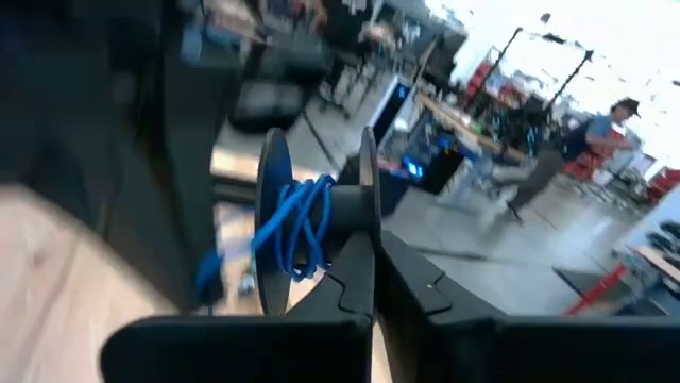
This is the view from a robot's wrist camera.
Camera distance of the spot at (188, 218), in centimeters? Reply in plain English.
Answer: The spot at (188, 218) sits 9.8 centimeters from the camera.
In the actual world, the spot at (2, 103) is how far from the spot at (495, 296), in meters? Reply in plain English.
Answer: The vector from the spot at (2, 103) to the spot at (495, 296) has a length of 2.696 meters.
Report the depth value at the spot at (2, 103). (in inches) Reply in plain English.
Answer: Looking through the camera, the spot at (2, 103) is about 3.6 inches away.
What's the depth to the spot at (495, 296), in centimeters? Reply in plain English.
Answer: Along the camera's viewing axis, the spot at (495, 296) is 238.2 centimeters out.
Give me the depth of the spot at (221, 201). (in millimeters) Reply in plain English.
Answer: The spot at (221, 201) lies at roughly 601 millimeters from the camera.
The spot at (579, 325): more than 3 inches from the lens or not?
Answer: no
